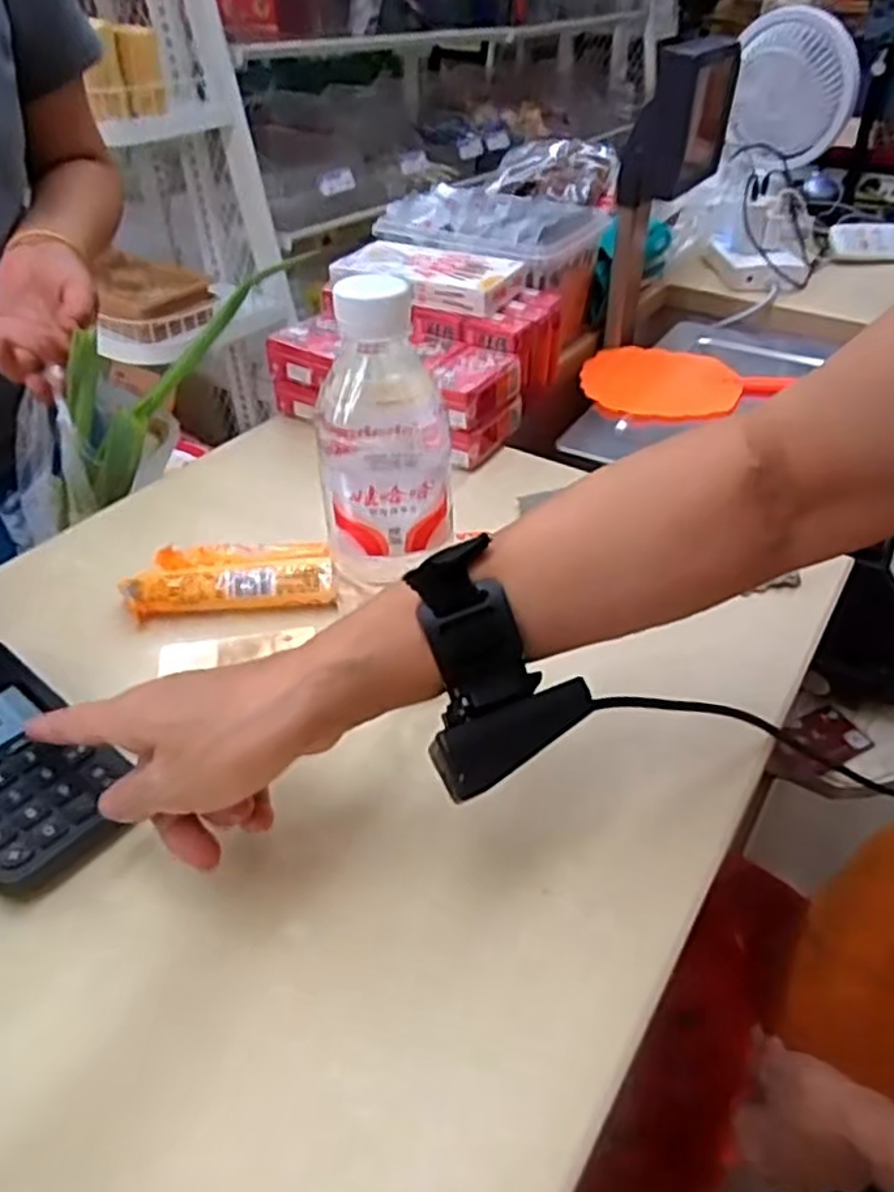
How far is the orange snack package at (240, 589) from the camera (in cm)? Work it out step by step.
Opposite edges: (121, 590), (332, 571)
True size: about 13.7 cm
Size in the image = sqrt((332 - 121)^2 + (590 - 571)^2) = 212 px
Focal length: about 810 px
Distance = focal length * true size / size in the image = 810 * 13.7 / 212 = 52.3 cm
